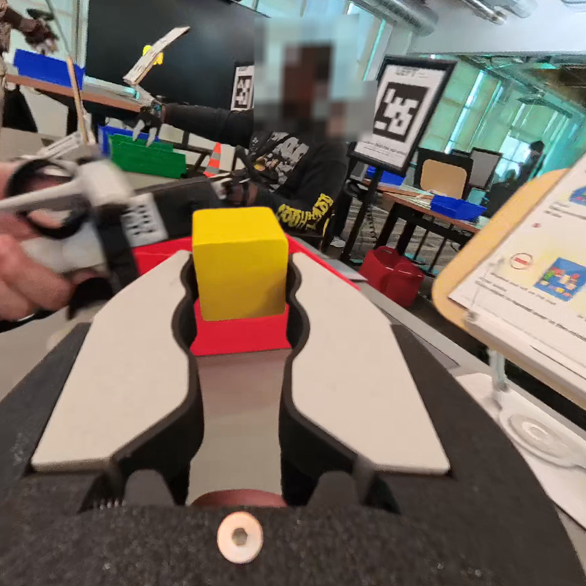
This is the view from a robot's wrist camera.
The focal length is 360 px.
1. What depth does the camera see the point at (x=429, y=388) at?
Around 8.1 cm.
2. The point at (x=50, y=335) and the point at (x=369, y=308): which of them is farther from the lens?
The point at (x=50, y=335).
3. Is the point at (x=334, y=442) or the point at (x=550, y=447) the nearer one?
The point at (x=334, y=442).
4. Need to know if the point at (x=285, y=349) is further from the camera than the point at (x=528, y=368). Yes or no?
Yes.
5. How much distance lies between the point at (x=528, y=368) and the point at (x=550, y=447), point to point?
Around 14.6 cm.
